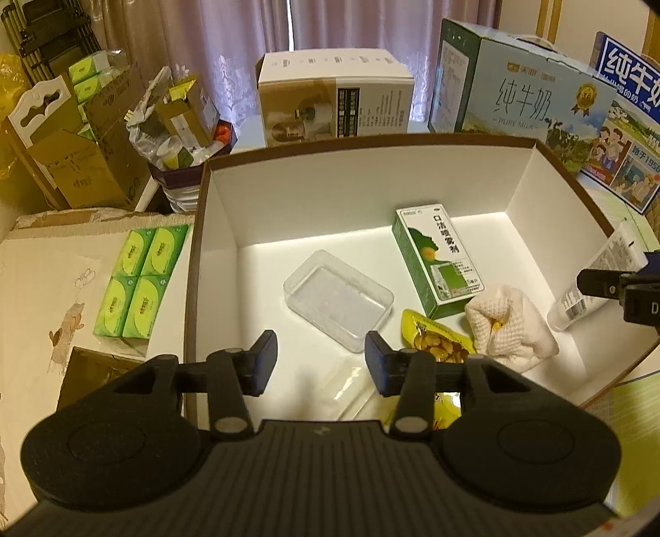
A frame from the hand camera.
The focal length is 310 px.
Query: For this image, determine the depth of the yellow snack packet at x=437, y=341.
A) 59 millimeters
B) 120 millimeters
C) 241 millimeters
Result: C)
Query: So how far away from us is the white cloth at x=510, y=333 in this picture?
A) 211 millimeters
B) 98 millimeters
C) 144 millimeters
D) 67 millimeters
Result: A)
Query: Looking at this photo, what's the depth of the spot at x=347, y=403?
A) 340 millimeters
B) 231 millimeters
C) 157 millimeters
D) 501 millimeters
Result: B)
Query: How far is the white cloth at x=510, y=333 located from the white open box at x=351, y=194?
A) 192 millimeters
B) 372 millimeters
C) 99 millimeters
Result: A)
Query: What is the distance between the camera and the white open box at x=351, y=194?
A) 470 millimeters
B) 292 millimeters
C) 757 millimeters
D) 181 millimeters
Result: B)
